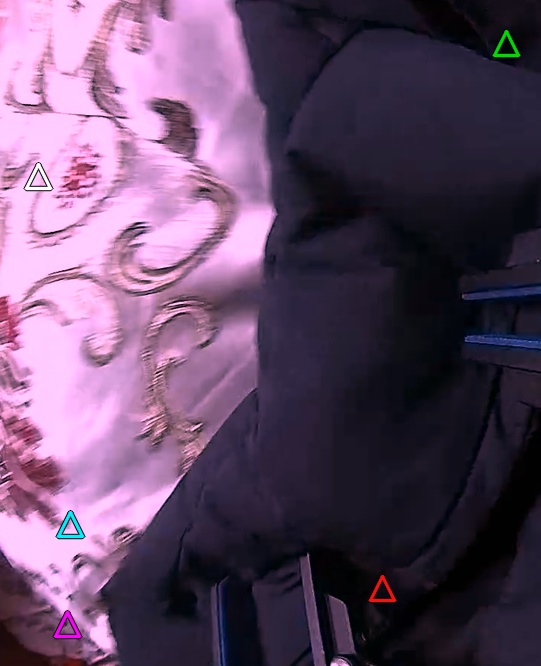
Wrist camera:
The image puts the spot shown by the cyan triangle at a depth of 269 mm.
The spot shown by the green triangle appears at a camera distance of 81 mm.
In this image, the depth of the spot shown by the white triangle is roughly 232 mm.
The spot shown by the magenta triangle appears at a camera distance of 709 mm.
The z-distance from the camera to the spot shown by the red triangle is 121 mm.
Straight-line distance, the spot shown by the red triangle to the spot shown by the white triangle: 258 mm.
